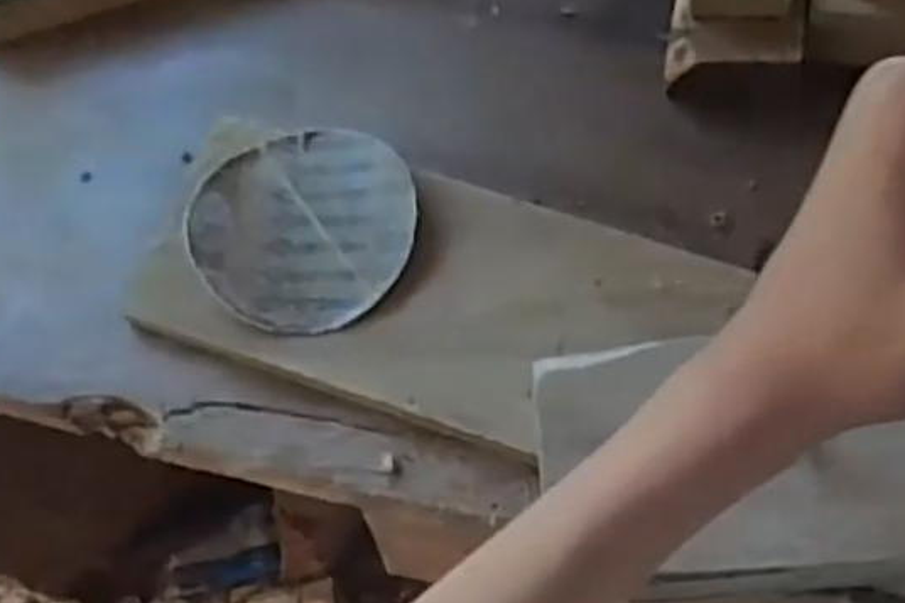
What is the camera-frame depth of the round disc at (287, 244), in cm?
42.5
